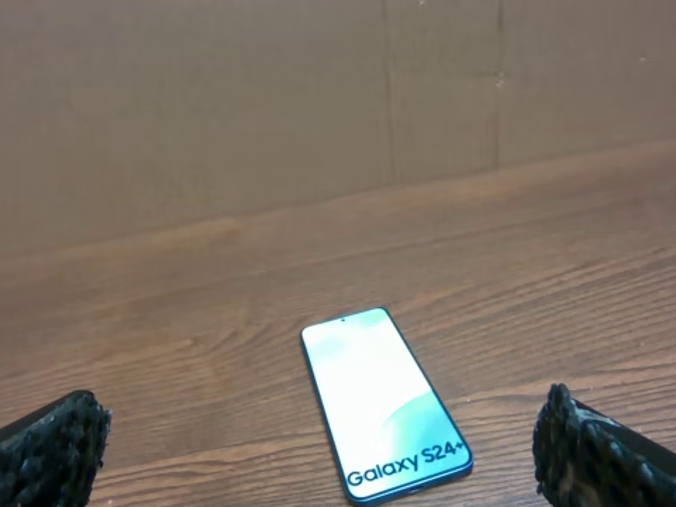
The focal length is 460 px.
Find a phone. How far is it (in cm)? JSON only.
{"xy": [399, 442], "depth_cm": 27.5}
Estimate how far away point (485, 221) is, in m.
0.514
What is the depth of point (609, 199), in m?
0.519
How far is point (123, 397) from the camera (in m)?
0.353
